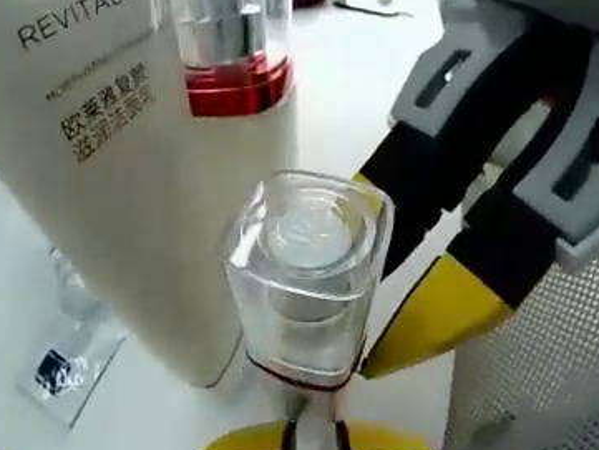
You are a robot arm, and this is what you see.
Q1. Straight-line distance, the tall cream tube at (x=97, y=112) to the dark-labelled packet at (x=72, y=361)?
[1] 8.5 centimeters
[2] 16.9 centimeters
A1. 2

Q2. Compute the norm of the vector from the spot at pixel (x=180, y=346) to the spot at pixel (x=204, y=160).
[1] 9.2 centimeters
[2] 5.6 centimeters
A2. 2

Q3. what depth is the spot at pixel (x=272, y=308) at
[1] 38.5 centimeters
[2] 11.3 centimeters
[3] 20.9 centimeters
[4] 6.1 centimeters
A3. 4

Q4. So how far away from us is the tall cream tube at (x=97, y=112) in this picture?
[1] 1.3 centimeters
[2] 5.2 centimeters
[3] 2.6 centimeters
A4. 2

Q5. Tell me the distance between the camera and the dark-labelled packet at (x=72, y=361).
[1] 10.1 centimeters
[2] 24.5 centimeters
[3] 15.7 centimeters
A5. 3

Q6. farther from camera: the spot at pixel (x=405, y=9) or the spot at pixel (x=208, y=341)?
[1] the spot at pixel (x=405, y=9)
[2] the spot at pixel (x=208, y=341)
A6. 1

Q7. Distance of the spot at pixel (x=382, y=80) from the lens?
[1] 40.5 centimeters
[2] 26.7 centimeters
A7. 1

